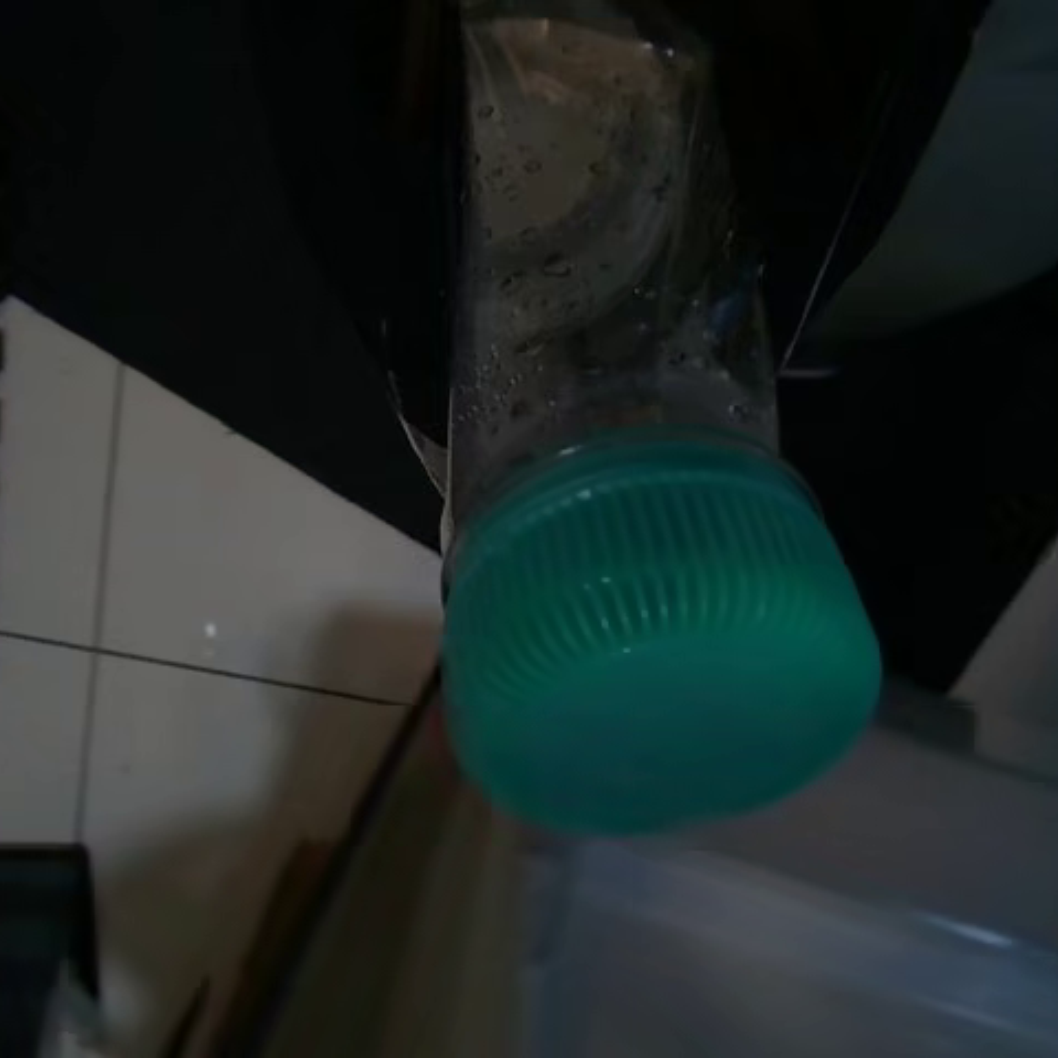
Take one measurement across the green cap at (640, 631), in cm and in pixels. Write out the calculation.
True size ≈ 3.0 cm
Edges: (569, 452), (713, 815)
Size in the image = √((713 − 569)² + (815 − 452)²) = 391 px
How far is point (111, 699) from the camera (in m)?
0.70
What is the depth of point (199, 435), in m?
0.67
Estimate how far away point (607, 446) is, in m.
0.06
